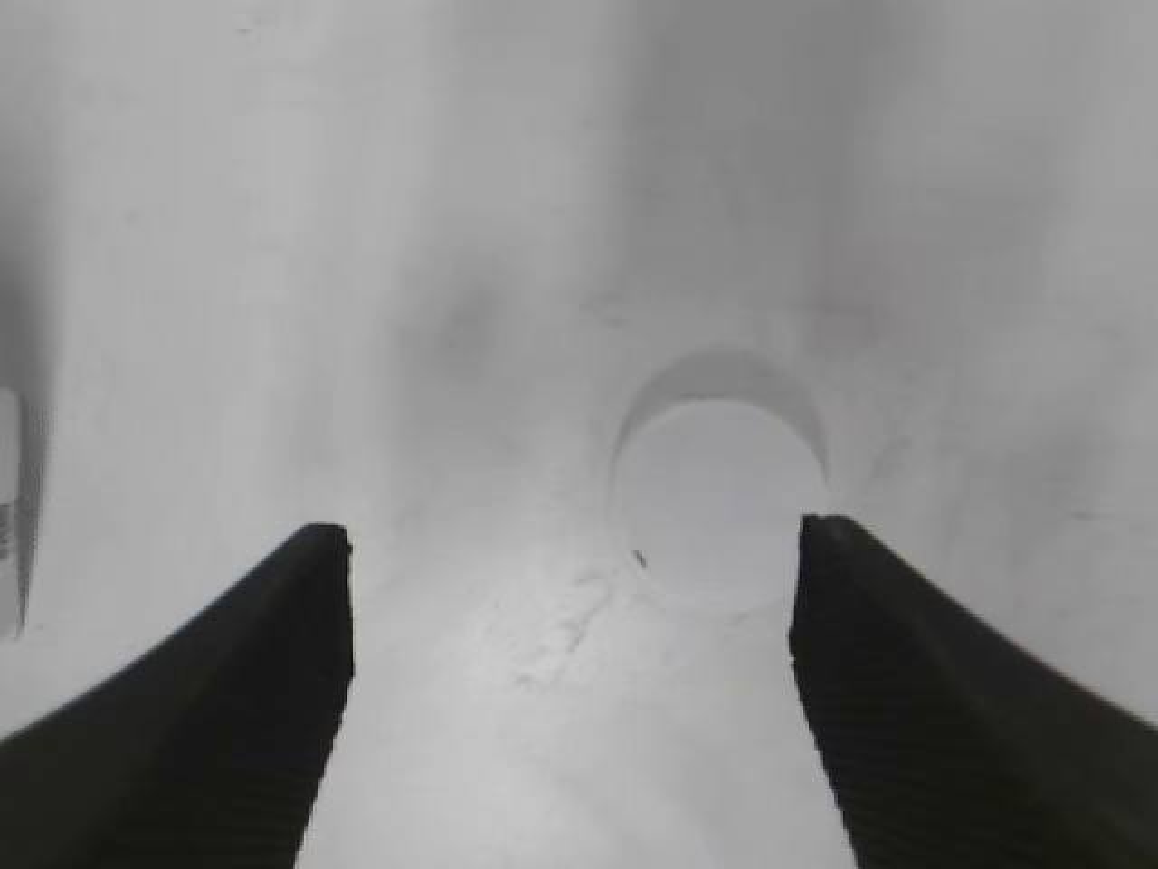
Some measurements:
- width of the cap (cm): 4
